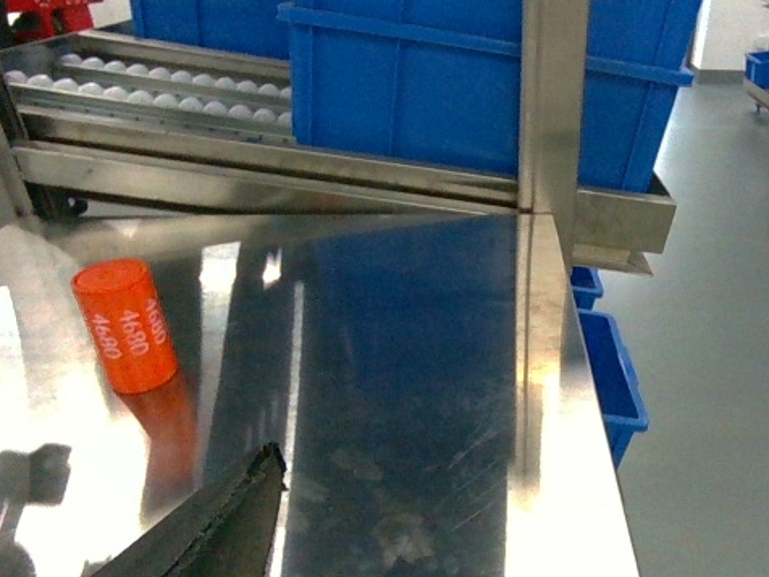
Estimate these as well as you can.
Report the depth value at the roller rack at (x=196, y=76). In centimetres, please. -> Roughly 110.3 centimetres from the viewpoint.
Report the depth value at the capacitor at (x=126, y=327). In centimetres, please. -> Roughly 42.1 centimetres from the viewpoint.
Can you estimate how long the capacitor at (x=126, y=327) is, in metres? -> 0.093 metres end to end.
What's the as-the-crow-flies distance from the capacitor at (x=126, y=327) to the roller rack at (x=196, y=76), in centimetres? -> About 83.9 centimetres apart.
